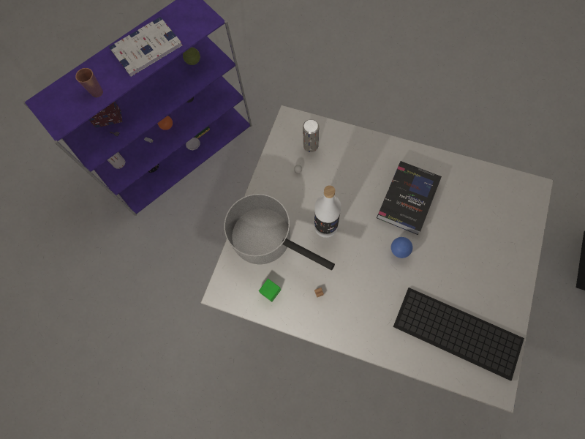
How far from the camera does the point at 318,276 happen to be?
1405 mm

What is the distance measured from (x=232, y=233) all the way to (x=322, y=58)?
1749mm

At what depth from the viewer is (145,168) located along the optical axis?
227.1cm

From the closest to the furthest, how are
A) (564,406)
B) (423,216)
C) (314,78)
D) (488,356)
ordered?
(488,356)
(423,216)
(564,406)
(314,78)

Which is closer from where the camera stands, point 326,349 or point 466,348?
point 466,348

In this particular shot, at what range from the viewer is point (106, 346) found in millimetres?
2260

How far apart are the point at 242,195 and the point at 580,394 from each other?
194.4cm

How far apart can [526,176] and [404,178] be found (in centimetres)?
41.3

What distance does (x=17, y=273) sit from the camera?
2.407 m

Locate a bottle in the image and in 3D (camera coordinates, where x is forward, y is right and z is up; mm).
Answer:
(327,213), at (1256, 98, 18)

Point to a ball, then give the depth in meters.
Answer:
[401, 247], 1.359 meters

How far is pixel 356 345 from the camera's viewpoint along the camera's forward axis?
4.370 feet

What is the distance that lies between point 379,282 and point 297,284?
0.257 meters

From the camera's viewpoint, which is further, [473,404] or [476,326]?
[473,404]

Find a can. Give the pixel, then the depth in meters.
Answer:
(311, 135), 1.440 meters

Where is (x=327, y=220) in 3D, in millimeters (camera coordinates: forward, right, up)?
(1289, 101, -3)

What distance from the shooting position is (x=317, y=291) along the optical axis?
136.8cm

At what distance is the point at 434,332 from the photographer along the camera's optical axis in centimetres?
131.9

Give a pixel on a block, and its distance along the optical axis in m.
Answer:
(270, 290), 1.350 m

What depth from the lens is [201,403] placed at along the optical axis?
215.3 centimetres

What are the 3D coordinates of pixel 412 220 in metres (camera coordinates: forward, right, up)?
(1.418, 0.381, -0.004)
